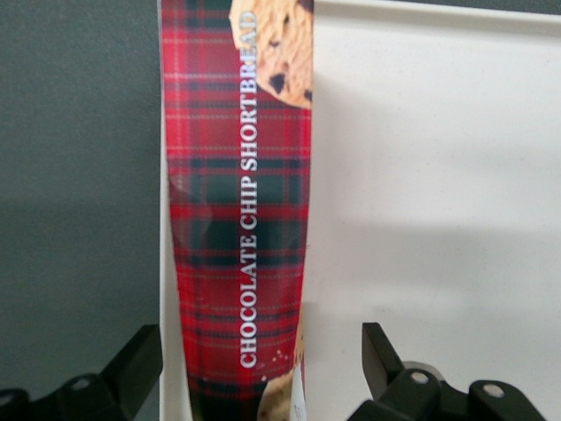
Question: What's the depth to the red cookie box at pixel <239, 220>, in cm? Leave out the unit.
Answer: 8.9

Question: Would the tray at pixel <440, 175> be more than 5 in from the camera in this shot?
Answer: yes

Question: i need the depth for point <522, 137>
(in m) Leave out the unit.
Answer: 0.176

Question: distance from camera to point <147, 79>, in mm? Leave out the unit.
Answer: 174

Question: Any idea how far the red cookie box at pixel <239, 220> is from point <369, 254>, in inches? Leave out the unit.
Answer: 4.6

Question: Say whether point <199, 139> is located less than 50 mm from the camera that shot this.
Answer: no

